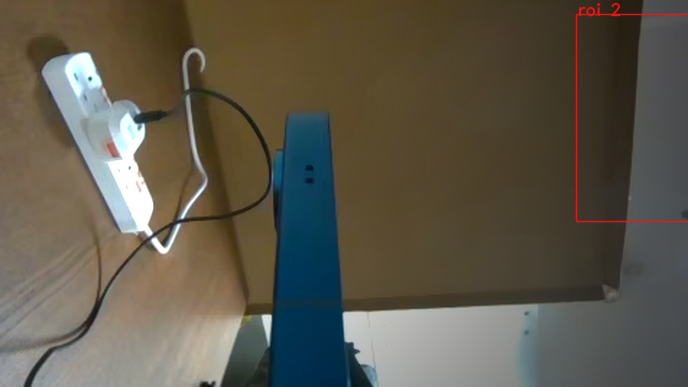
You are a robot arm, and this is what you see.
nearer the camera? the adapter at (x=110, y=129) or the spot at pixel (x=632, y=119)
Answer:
The adapter at (x=110, y=129).
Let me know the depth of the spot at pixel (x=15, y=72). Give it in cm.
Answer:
39.2 cm.
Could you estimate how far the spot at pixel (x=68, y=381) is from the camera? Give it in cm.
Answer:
41.1 cm.
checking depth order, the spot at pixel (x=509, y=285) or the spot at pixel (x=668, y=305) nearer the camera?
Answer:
The spot at pixel (x=509, y=285).
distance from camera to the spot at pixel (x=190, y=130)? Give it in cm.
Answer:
80.0 cm.
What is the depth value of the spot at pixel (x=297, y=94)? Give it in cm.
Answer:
89.5 cm.
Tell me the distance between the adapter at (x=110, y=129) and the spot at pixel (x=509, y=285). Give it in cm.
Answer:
86.6 cm.
